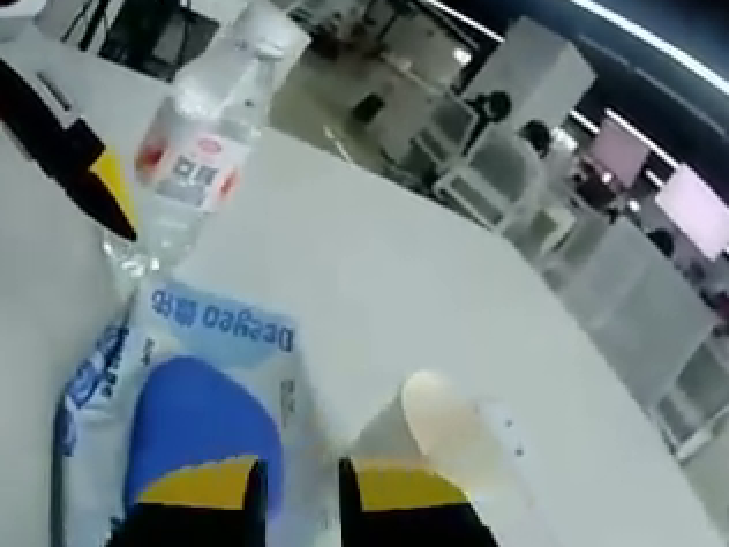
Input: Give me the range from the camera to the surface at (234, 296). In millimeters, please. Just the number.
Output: 333
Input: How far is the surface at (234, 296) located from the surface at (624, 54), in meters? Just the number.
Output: 5.393
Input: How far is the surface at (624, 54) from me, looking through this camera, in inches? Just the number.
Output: 168.6
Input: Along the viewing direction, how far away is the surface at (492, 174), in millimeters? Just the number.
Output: 2969
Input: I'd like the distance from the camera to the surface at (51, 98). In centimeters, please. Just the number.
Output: 19.0
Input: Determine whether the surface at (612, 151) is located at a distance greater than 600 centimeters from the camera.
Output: nope
